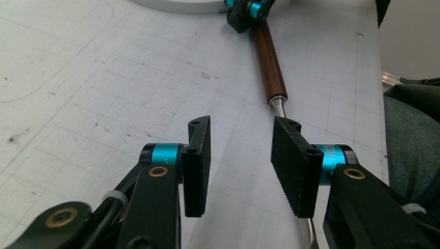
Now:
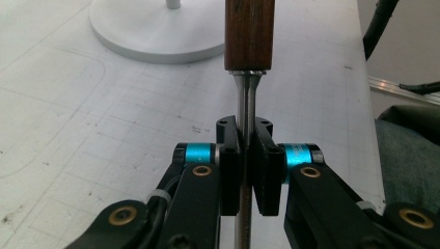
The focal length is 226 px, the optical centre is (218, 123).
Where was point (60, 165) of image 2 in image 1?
[67, 96]
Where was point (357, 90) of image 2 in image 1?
[367, 56]
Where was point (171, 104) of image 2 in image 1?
[181, 50]
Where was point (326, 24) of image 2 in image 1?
out of view
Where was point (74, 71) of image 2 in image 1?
[81, 10]
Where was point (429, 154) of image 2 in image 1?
[428, 128]
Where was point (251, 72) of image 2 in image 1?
moved
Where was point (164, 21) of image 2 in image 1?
out of view
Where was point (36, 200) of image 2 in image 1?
[42, 125]
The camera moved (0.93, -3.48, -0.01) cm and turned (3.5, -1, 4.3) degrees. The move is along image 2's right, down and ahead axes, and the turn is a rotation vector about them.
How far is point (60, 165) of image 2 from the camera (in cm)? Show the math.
Match in image 1: (67, 96)
Lens distortion: small
With the camera's turn undone = (67, 96) rotated by (-3.5, 1, -4.3) degrees = (72, 121)
Shift in y = 121 - 165 = -44 px
Pixels from centre = 121 - 123 = -2 px
Depth = (focal length · move down - pixels from centre · move ahead) / shift = (226 · (-3.48) - (-2) · (-0.01)) / (-44) = (-786.48 - 0.02) / (-44) = -786.5 / (-44) = 17.9 cm
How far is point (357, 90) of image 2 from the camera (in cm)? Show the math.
Match in image 1: (367, 56)
Lens distortion: small
With the camera's turn undone = (367, 56) rotated by (-3.5, 1, -4.3) degrees = (365, 59)
Shift in y = 59 - 90 = -31 px
Pixels from centre = 59 - 123 = -64 px
Depth = (focal length · move down - pixels from centre · move ahead) / shift = (226 · (-3.48) - (-64) · (-0.01)) / (-31) = (-786.48 - 0.64) / (-31) = -787.12 / (-31) = 25.4 cm
